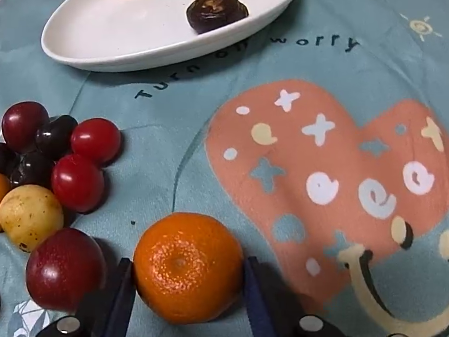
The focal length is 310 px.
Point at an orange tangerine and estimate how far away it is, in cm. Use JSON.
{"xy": [189, 267], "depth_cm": 10.7}
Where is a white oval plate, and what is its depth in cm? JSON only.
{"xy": [145, 27], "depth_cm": 25.7}
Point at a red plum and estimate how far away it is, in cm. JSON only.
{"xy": [65, 267], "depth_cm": 12.0}
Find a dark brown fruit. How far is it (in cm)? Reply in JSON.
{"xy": [218, 11], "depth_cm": 20.2}
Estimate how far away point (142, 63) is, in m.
0.196
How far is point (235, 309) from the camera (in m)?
0.127
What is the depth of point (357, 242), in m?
0.126
